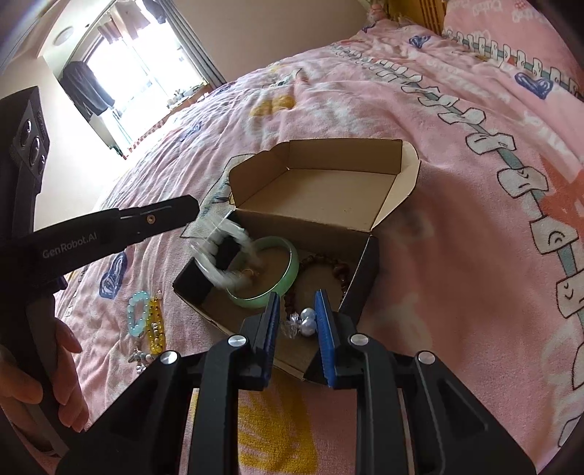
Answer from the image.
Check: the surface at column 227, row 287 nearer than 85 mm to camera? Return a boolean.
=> False
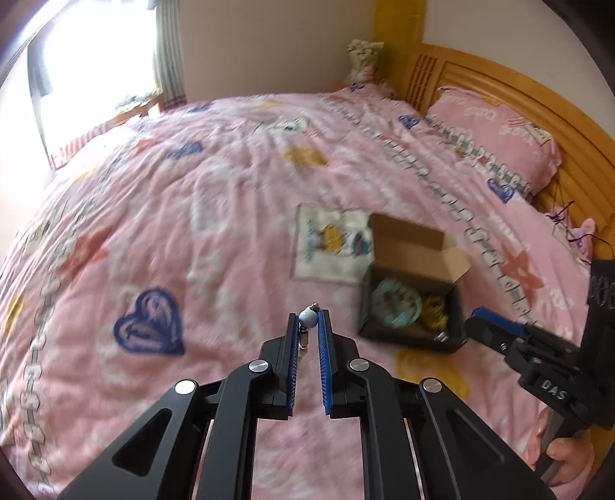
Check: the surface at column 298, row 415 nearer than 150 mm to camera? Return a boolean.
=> False
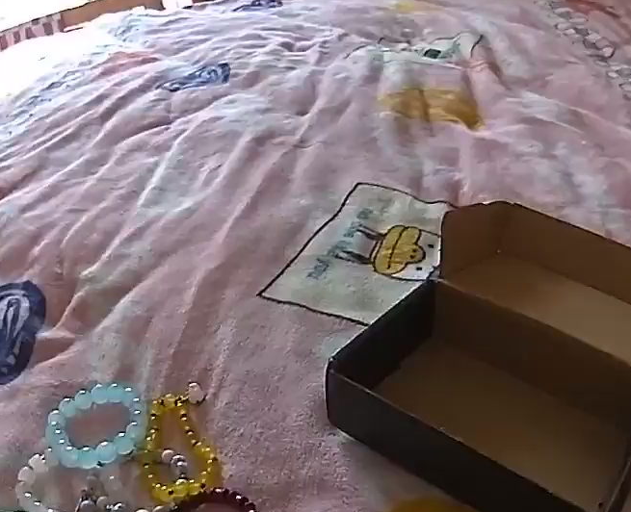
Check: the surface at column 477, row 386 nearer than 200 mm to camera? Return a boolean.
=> False
